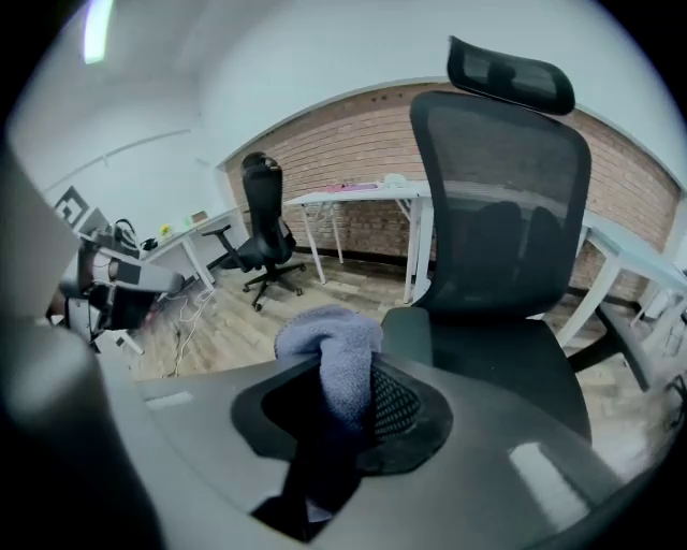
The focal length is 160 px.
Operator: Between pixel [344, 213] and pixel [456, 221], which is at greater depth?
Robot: pixel [344, 213]
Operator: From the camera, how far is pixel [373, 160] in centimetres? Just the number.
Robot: 104.5
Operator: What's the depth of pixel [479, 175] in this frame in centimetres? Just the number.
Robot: 23.7
